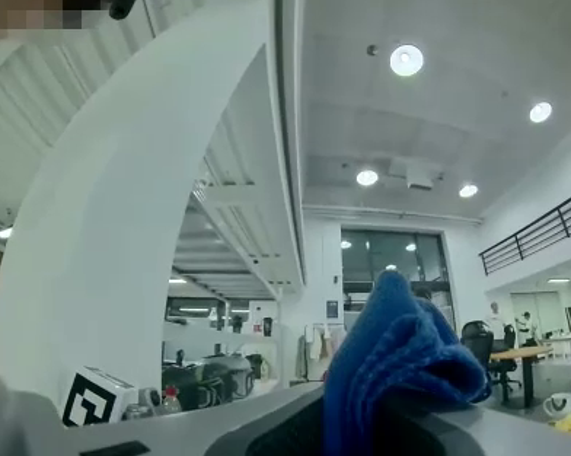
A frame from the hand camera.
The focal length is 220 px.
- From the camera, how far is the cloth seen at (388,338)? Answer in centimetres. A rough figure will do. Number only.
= 6
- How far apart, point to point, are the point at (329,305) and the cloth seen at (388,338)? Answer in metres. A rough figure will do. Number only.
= 5.59
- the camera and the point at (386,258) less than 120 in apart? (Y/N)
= N.
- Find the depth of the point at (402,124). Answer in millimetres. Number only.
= 4639
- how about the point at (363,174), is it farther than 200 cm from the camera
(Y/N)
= Y.
